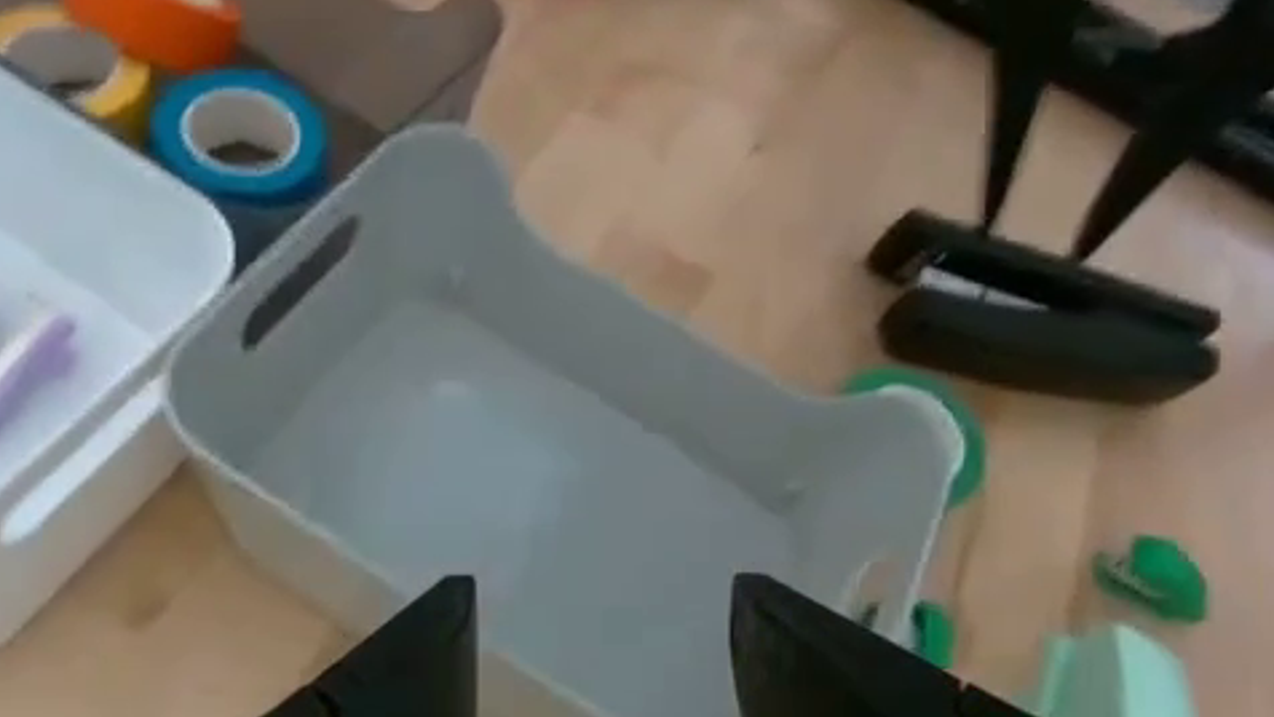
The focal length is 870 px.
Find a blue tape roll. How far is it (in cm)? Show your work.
Position in the image: (231, 105)
Edge pixels: (151, 137), (325, 137)
Size in the image = 325 - 151 = 174 px
True size ≈ 6.2 cm
Depth = focal length * true size / size in the image = 870 * 6.2 / 174 = 31.0 cm
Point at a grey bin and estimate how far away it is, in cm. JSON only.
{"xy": [450, 416], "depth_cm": 31.5}
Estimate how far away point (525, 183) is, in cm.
38.1
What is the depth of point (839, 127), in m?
0.451
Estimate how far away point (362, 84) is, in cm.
36.0
